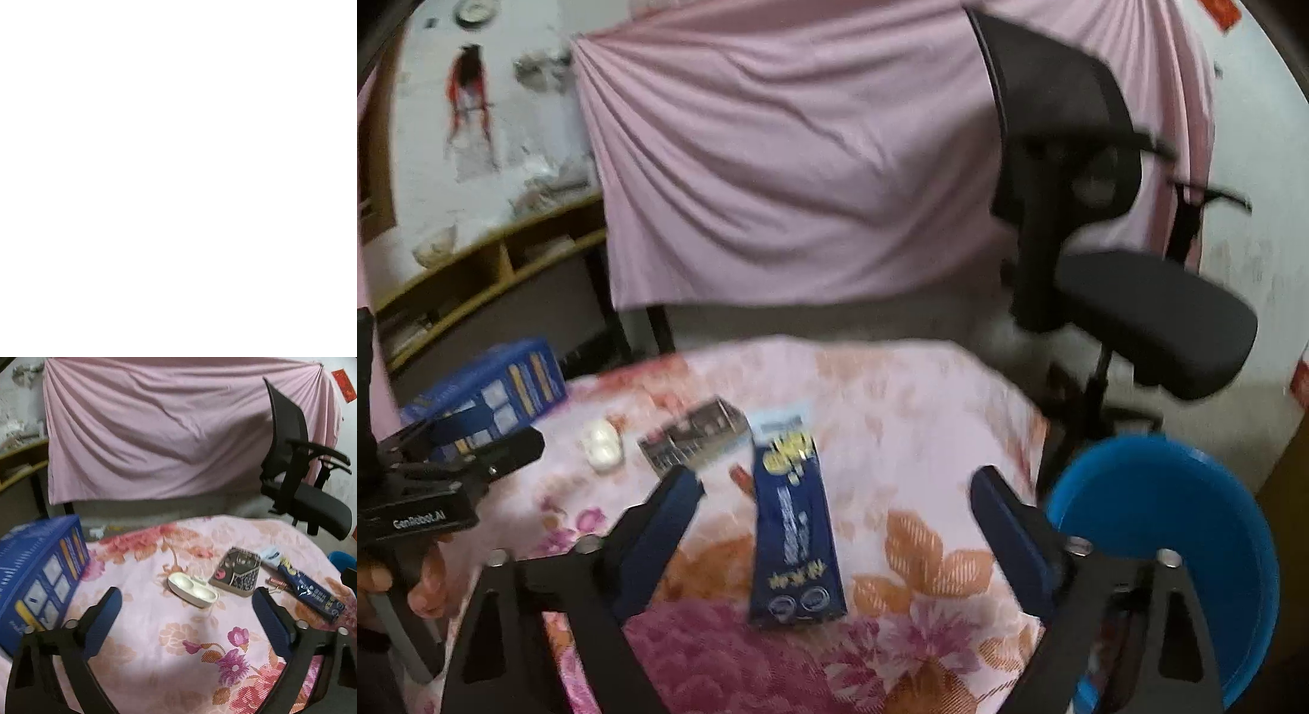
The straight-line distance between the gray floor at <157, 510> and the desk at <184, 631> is 41.0 in.
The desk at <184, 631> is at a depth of 5.4 in.
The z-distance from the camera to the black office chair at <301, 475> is 16.5 in.
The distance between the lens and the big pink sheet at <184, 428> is 30.8 in.
